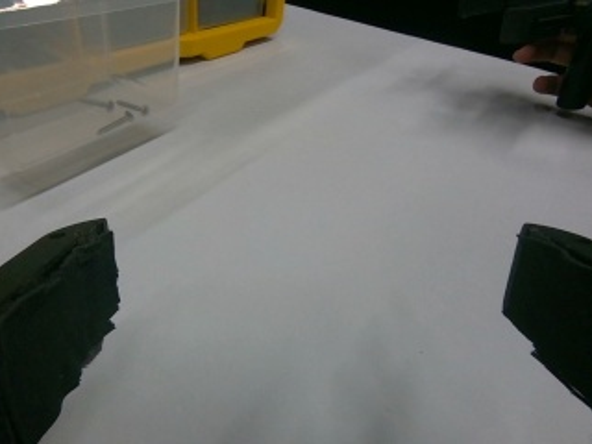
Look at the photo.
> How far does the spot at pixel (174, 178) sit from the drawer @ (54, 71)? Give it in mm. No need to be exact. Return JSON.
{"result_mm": 83}
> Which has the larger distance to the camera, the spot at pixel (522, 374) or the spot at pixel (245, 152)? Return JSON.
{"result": "spot at pixel (245, 152)"}
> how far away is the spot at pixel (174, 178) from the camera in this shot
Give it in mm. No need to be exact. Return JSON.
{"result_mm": 235}
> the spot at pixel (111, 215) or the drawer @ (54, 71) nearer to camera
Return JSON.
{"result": "drawer @ (54, 71)"}
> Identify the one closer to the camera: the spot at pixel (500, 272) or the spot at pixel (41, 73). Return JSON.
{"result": "spot at pixel (41, 73)"}
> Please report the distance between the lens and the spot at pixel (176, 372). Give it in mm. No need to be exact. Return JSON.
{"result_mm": 145}
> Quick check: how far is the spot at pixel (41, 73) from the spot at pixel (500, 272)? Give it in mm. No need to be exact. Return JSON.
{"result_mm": 242}
